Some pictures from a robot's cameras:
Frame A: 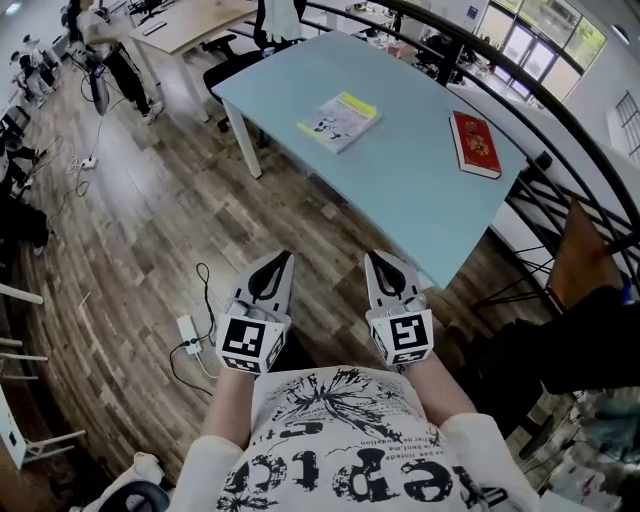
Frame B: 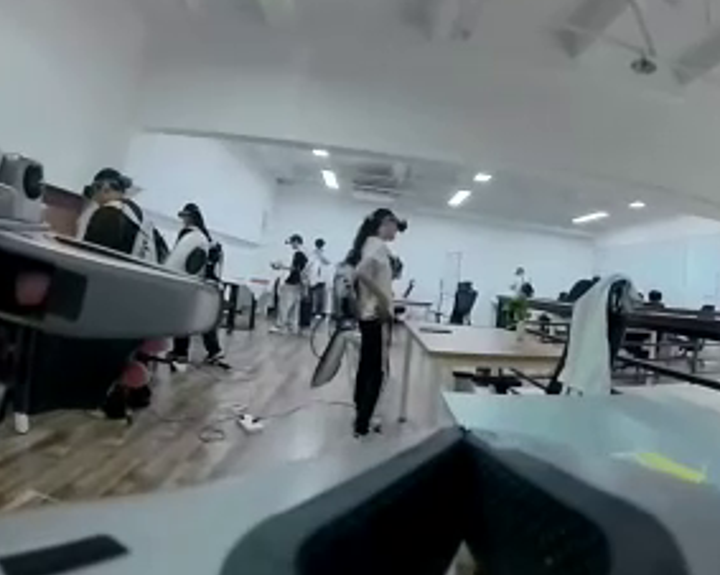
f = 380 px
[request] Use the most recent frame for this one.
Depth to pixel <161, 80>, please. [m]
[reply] 3.53 meters
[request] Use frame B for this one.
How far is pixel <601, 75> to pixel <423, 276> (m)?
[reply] 3.39 meters
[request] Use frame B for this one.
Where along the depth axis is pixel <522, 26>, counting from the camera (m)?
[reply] 3.04 meters
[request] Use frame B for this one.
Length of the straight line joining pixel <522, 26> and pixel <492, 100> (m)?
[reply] 0.84 meters
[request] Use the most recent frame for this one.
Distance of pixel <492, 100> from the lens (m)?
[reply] 3.33 meters
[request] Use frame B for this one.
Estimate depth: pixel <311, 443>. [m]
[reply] 2.57 meters
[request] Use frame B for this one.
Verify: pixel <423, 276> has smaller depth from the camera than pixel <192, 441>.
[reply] No
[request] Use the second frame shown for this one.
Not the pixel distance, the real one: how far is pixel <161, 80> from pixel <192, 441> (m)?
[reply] 3.28 meters
